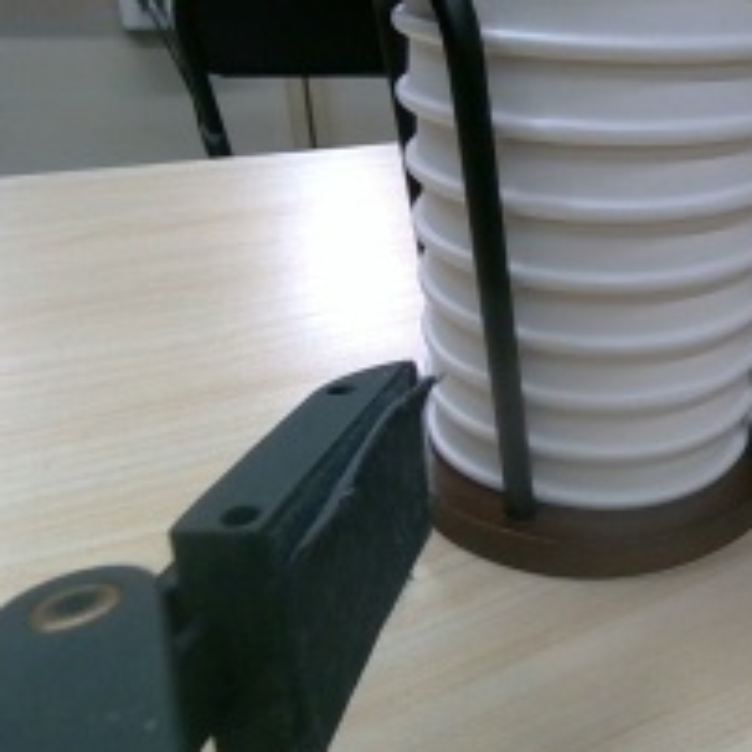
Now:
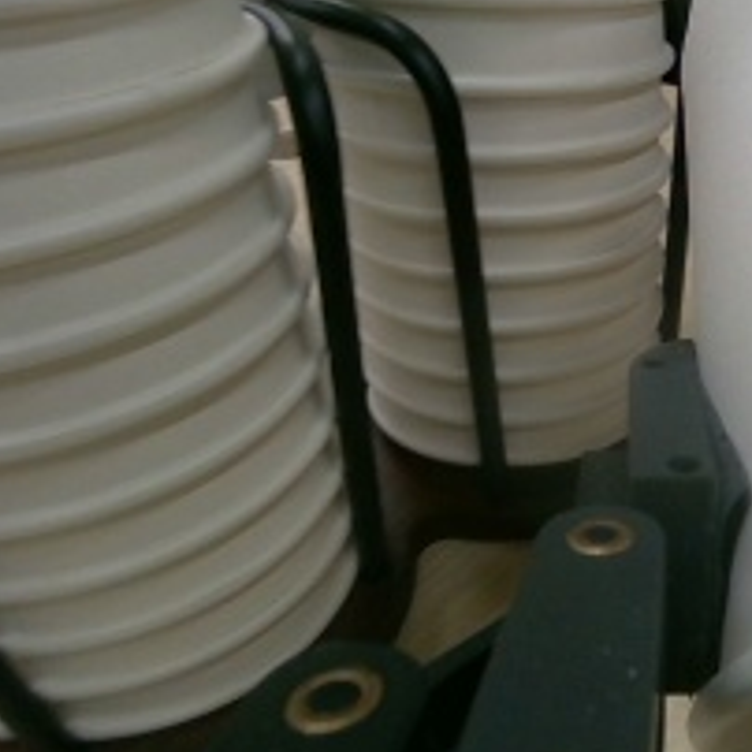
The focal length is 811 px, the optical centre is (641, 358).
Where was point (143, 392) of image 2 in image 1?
[693, 199]
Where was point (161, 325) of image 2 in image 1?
[723, 148]
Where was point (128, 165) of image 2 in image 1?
[747, 12]
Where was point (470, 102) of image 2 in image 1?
out of view
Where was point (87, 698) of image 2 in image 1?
[553, 462]
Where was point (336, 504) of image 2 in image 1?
out of view
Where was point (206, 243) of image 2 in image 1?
out of view
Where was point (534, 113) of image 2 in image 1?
out of view
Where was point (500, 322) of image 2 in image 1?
out of view
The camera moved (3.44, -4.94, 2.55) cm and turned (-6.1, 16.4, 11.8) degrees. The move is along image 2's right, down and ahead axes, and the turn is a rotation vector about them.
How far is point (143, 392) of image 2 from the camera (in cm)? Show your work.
Same point in image 1: (693, 199)
Lens distortion: small
With the camera's turn undone = (693, 199) rotated by (6.1, -16.4, -11.8) degrees = (412, 118)
Parallax in y = 118 - 392 = -274 px
Pixels from centre = 118 - 358 = -240 px
Depth = (focal length × move down - pixels from centre × move ahead) / parallax = (811 × (-4.94) - (-240) × 2.55) / (-274) = (-4006.34 - (-612)) / (-274) = -3394.34 / (-274) = 12.4 cm
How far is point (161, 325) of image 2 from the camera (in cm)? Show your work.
Same point in image 1: (723, 148)
Lens distortion: small
With the camera's turn undone = (723, 148) rotated by (6.1, -16.4, -11.8) degrees = (432, 59)
Parallax in x = 432 - 161 = 271 px
Pixels from centre = 432 - 641 = -209 px
Depth = (focal length × move right - pixels from centre × move ahead) / parallax = (811 × 3.44 - (-209) × 2.55) / 271 = (2789.84 - (-532.95)) / 271 = 3322.79 / 271 = 12.3 cm
